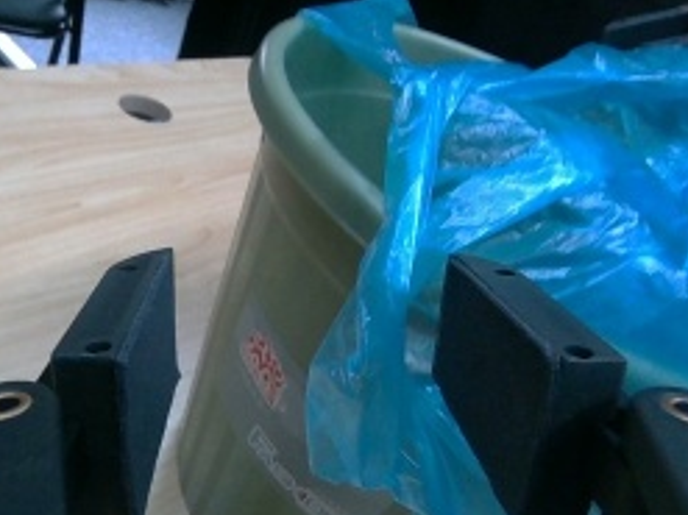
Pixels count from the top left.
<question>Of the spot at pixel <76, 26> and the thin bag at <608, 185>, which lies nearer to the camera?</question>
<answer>thin bag at <608, 185></answer>
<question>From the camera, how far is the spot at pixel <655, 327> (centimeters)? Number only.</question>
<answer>13.0</answer>
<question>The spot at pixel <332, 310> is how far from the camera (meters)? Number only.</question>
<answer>0.179</answer>
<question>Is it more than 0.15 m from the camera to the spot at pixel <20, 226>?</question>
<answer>yep</answer>
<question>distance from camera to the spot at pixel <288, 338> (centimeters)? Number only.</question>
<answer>19.3</answer>
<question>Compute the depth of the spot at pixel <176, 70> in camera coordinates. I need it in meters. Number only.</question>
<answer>0.635</answer>
